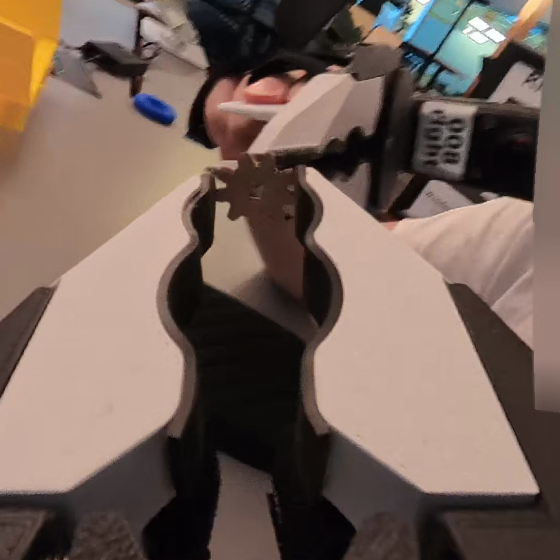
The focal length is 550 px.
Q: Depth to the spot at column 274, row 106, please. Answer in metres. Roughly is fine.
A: 0.21 metres
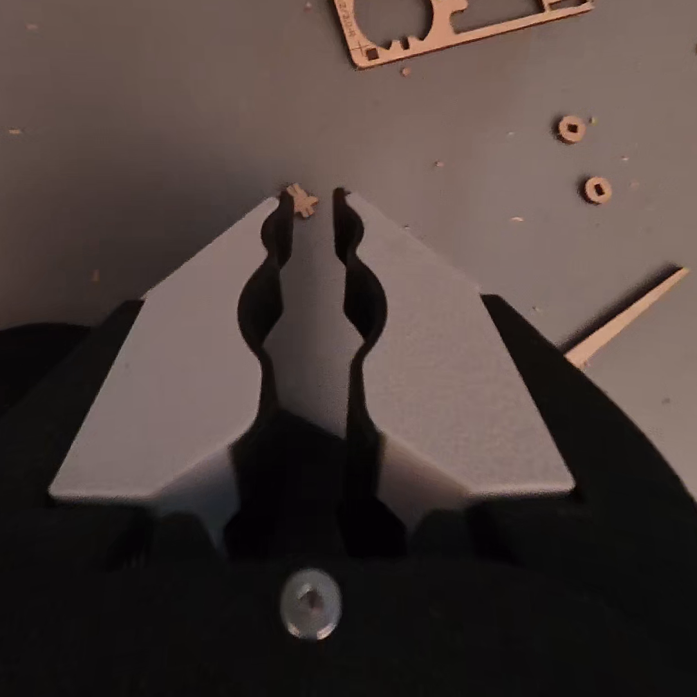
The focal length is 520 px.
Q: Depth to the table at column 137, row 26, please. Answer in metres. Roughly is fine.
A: 0.16 metres
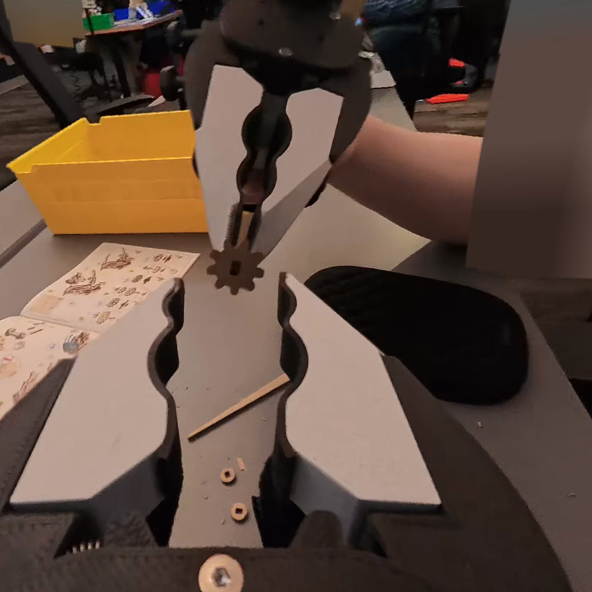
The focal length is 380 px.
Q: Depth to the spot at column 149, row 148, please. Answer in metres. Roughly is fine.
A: 0.61 metres
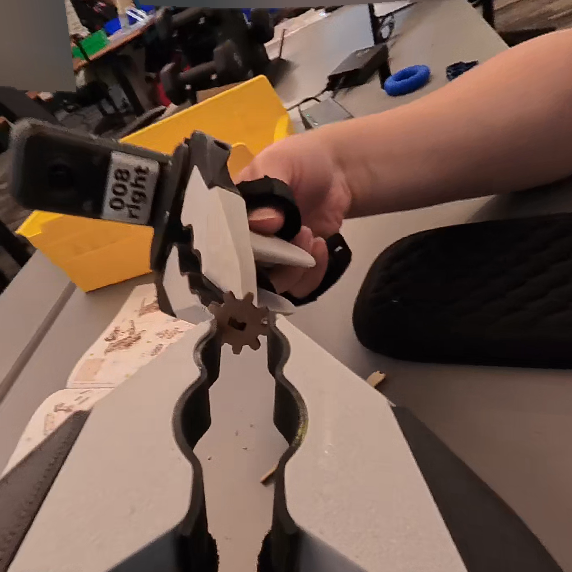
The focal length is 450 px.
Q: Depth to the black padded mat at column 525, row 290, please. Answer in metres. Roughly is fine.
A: 0.29 metres
